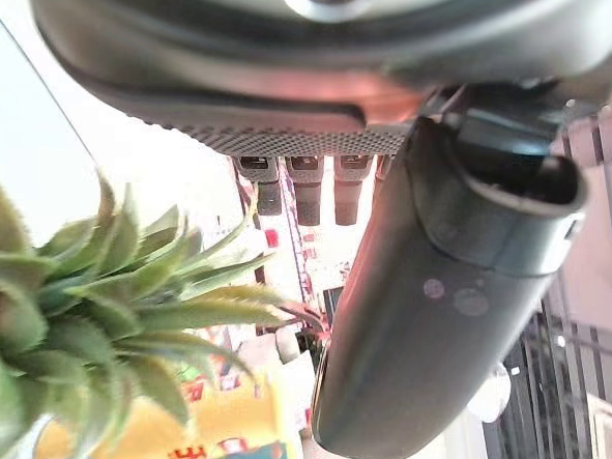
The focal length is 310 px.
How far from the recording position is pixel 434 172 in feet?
0.16

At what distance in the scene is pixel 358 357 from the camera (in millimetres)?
71

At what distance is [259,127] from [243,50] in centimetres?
2.0

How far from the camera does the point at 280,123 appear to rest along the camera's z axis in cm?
6.2

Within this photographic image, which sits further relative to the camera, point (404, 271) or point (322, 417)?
point (322, 417)

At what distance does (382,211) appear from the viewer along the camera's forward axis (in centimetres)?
6.1

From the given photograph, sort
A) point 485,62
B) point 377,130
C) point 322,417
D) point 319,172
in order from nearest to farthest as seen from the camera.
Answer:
point 485,62 < point 377,130 < point 322,417 < point 319,172

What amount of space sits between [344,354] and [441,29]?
0.222 ft

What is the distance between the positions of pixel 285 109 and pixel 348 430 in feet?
0.28

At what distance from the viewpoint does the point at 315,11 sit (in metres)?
0.04

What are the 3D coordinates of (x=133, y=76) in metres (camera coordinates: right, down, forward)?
(-0.026, -0.023, 0.051)

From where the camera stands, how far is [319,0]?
4.0cm

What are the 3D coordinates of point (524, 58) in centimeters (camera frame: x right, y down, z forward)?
(3.0, -2.4, 4.3)

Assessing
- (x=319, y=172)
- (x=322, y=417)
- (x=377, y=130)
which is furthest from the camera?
(x=319, y=172)

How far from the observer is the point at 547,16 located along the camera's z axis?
0.04 meters

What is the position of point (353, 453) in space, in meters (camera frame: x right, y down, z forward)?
(0.015, 0.070, 0.095)

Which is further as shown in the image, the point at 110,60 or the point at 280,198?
the point at 280,198

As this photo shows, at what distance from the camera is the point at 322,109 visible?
0.06 metres

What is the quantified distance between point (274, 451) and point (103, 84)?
1.060ft

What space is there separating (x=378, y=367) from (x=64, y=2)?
0.08 m

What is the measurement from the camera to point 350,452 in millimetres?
95

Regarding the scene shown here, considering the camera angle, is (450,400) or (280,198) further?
(280,198)

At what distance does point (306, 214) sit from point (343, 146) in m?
0.10
